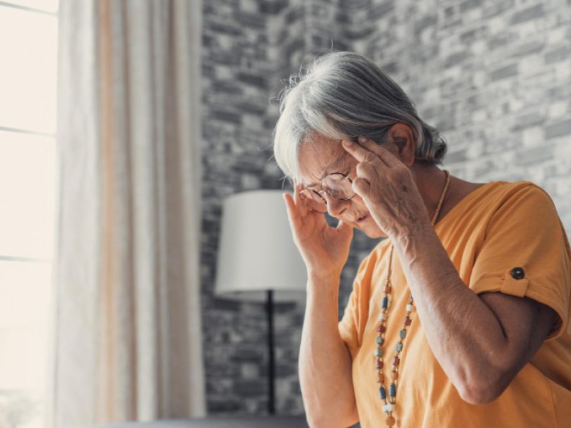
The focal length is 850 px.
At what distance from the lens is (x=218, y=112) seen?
3671 millimetres

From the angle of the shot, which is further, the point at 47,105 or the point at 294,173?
the point at 47,105

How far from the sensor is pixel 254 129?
3774mm

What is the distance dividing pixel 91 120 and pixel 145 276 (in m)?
0.61

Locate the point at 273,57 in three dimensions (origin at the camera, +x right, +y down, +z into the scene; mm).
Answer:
(-55, -718, 3899)

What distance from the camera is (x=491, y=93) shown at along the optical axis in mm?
3093

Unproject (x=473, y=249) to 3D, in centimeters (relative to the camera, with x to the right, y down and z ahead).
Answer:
(32, 6, 144)

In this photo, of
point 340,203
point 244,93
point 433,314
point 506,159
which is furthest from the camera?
point 244,93

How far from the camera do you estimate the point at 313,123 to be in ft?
5.07

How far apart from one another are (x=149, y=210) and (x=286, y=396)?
1.07 meters

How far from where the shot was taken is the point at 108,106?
3.26 m

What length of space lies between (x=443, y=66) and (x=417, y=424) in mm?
2098

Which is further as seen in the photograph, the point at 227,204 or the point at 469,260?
the point at 227,204

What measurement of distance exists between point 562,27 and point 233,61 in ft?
4.79

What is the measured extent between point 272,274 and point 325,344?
141 cm

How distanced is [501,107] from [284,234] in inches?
36.1

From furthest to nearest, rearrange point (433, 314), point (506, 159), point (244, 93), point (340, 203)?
1. point (244, 93)
2. point (506, 159)
3. point (340, 203)
4. point (433, 314)

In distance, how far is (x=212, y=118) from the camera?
3.65 metres

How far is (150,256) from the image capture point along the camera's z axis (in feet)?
10.4

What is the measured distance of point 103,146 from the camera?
3.23 metres

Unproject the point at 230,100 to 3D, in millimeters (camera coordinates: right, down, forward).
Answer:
(-241, -497, 3718)

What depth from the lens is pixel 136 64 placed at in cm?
330

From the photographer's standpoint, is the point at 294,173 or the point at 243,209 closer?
the point at 294,173
